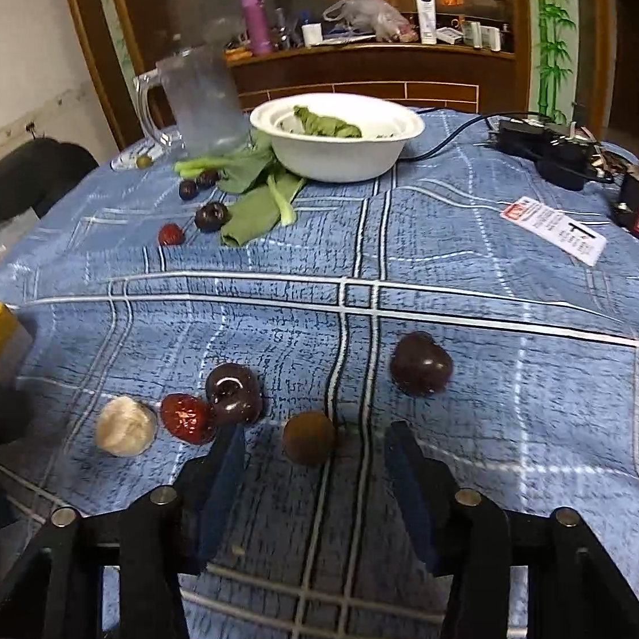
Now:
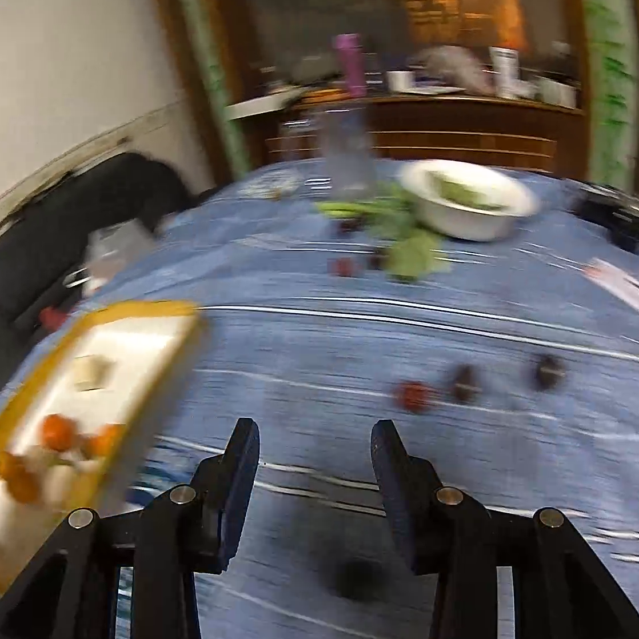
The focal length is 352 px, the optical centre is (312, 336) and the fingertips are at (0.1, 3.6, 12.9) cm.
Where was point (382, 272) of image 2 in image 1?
[215, 234]
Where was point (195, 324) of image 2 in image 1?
[1, 326]
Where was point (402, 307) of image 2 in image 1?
[216, 279]
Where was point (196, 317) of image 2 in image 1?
[2, 318]
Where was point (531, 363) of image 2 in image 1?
[383, 349]
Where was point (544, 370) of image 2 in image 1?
[400, 359]
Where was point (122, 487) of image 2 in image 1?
out of view
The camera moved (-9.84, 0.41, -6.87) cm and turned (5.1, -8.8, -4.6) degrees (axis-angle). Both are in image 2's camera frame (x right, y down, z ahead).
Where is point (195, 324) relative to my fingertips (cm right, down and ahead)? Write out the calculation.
Match in image 1: (1, 326)
Lens distortion: too large to triangulate
Depth ≈ 29.0 cm
Right of the camera ≈ -10.0 cm
Down from the camera ≈ -1.0 cm
From the fingertips = (right, down, depth) − fingertips = (-10.0, -1.0, 29.0) − (0.1, 3.6, 12.9) = (-10.1, -4.6, 16.1) cm
Between the fingers? no
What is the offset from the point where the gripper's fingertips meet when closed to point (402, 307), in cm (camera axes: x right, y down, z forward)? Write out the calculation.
Match in image 1: (216, 279)
Lens distortion: small
With the camera's turn undone = (216, 279) rotated by (-5.1, 8.8, 4.6) degrees = (276, 307)
Disparity in x = 276 − 402 = -126 px
Pixels from centre = 276 − 312 = -36 px
Depth = (focal length × move right − pixels from centre × move ahead) / disparity = (352 × (-9.84) − (-36) × (-6.87)) / (-126) = (-3463.68 − 247.32) / (-126) = -3711 / (-126) = 29.5 cm
Right of the camera ≈ 7.8 cm
Down from the camera ≈ -2.5 cm
From the fingertips = (right, down, depth) − fingertips = (7.8, -2.5, 29.5) − (0.1, 3.6, 12.9) = (7.7, -6.1, 16.6) cm
Between the fingers? no
